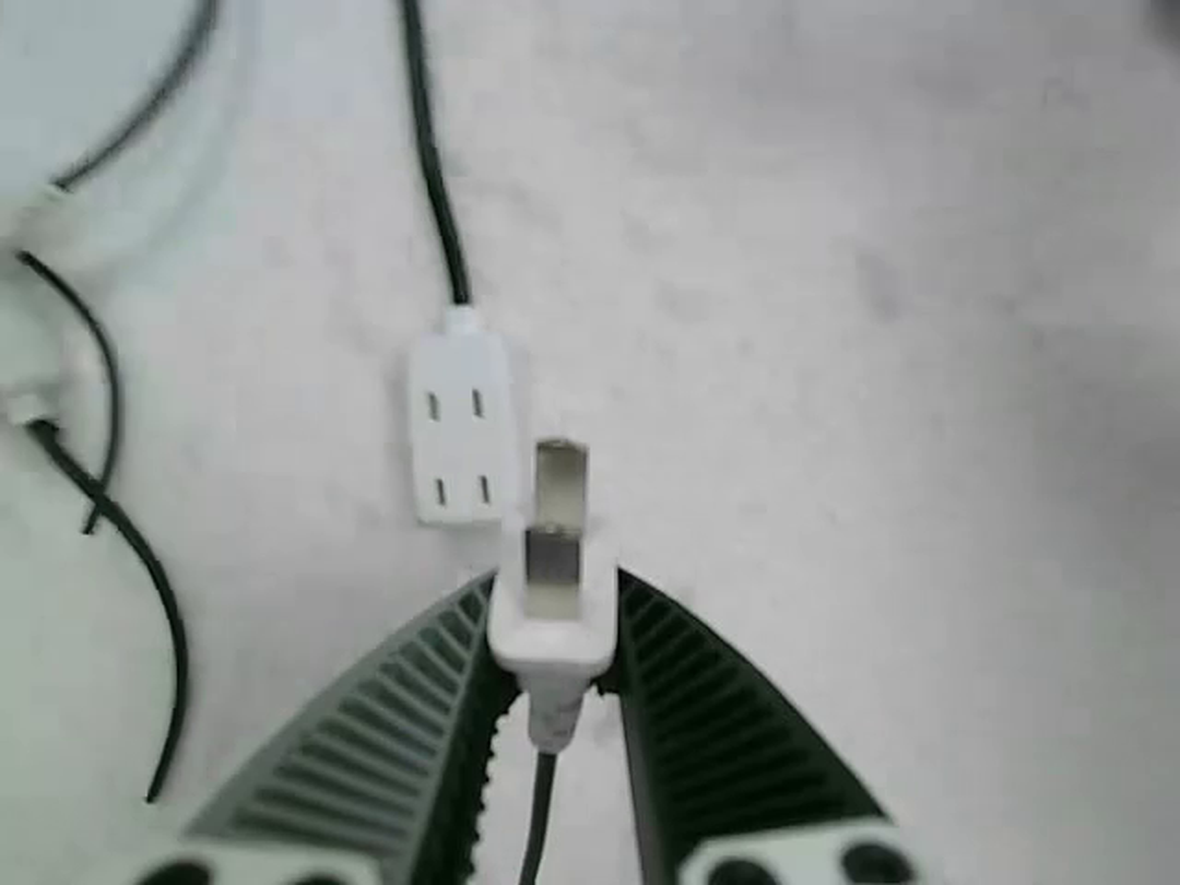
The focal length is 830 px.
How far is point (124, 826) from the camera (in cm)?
26.3
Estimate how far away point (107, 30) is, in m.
0.223
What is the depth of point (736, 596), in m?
0.218
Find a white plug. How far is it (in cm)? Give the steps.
Location: (555, 594)
Edge pixels: (491, 597), (616, 597)
Span in the image = 616 - 491 = 125 px
Real span ≈ 1.8 cm
Distance from the camera = focal length * real span / span in the image = 830 * 1.8 / 125 = 12.0 cm
